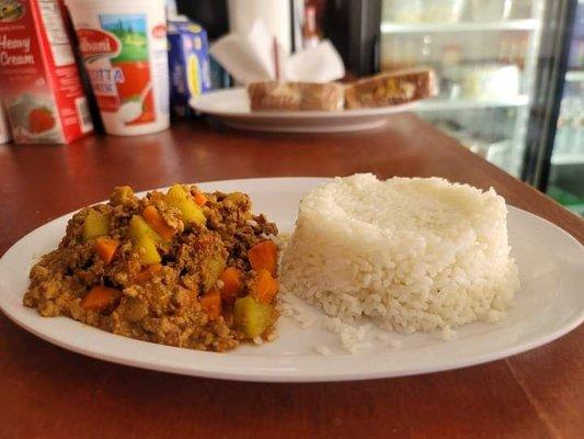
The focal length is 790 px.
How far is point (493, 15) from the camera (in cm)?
121.2
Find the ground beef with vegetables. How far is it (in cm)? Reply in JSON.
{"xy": [165, 268], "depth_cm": 46.3}
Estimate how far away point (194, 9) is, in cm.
102.3
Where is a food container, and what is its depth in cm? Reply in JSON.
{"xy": [187, 64], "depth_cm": 83.4}
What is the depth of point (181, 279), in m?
0.466
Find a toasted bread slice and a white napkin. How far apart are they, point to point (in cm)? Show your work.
Toasted bread slice: at (296, 96), depth ≈ 76.6 cm
White napkin: at (262, 58), depth ≈ 89.9 cm
Difference across the image ≈ 7.4 cm
Depth difference = 89.9 - 76.6 = 13.3 cm
Distance = √(difference across the image² + depth difference²) = √(7.4² + 13.3²) = 15.2 cm
